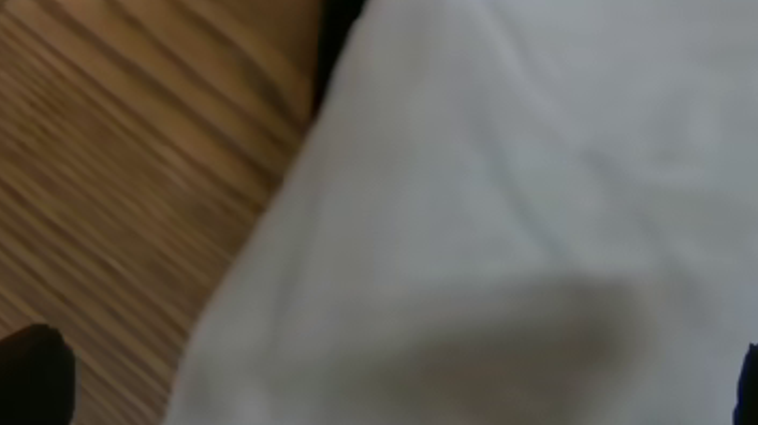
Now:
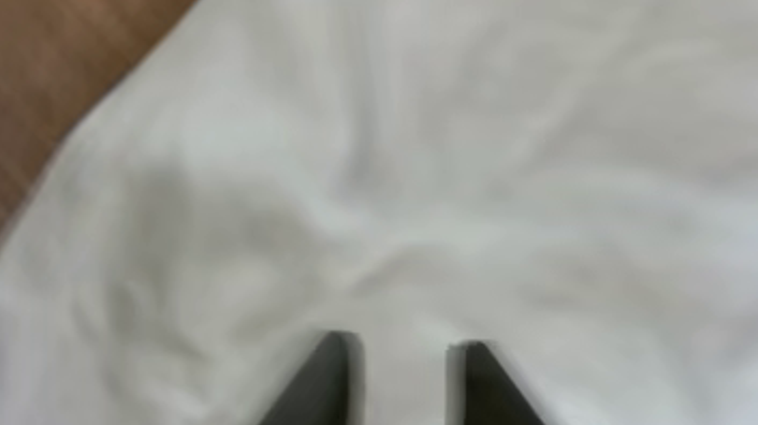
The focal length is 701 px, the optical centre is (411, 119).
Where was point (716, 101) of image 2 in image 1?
out of view
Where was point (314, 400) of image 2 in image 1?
on the gripper
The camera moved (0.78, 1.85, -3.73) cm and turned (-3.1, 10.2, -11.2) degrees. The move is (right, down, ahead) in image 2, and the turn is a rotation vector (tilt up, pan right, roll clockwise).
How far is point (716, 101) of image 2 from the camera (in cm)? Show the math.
Same point in image 1: out of view, so can't triangulate
Estimated depth ≈ 21.5 cm
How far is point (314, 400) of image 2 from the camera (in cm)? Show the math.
Same point in image 1: it moves with the camera, so can't triangulate
Estimated depth ≈ 7.2 cm
